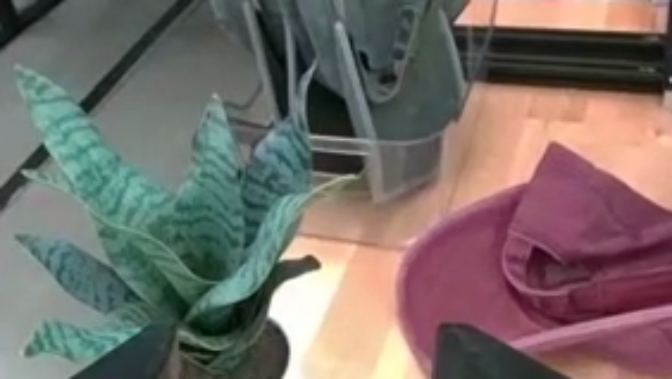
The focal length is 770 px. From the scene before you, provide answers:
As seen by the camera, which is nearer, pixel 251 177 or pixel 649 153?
pixel 251 177

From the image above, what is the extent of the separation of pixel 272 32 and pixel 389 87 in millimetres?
100

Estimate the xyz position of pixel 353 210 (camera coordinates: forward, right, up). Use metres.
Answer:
(0.624, 0.012, -0.018)

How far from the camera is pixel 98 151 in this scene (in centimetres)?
38.5

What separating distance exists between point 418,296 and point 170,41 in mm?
2388

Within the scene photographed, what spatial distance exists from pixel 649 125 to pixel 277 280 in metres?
0.448

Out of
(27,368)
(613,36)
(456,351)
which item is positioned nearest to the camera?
(456,351)

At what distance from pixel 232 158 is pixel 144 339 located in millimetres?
274

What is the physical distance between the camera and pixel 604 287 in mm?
504

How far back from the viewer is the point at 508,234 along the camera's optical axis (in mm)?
541

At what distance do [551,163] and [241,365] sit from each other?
0.899 feet

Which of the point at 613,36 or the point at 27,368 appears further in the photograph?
the point at 27,368

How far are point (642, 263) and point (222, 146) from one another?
0.306 metres

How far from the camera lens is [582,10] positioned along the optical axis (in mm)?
824

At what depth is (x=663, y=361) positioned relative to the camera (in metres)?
0.469

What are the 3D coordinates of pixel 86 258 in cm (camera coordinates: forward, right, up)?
(37.0, -12.4, -3.4)

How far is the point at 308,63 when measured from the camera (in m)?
0.562

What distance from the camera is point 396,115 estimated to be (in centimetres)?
59.1

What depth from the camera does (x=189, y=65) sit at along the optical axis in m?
2.591

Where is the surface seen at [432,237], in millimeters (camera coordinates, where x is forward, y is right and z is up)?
(548, 65, -34)

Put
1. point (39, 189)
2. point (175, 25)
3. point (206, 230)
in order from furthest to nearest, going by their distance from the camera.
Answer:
1. point (175, 25)
2. point (39, 189)
3. point (206, 230)

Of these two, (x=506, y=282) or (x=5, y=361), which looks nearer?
(x=506, y=282)

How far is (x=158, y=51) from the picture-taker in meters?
2.693
